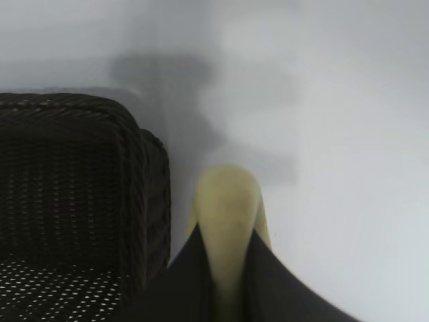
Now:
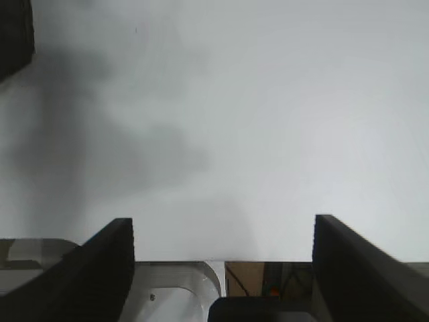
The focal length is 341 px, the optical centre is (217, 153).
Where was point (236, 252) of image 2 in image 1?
out of view
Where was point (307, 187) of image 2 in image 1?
out of view
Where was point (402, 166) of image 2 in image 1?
out of view
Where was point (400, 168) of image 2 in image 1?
out of view
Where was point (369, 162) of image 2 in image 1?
out of view
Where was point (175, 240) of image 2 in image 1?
out of view
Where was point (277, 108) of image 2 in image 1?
out of view
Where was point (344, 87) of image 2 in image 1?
out of view
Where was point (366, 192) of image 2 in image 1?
out of view
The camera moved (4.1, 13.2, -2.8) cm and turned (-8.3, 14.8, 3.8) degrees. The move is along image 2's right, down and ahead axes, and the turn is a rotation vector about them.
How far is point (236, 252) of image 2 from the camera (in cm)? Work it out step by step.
In image 1: out of view, so can't triangulate
Depth ≈ 46.4 cm
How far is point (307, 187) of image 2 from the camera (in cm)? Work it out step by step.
In image 1: out of view, so can't triangulate
Depth ≈ 42.9 cm
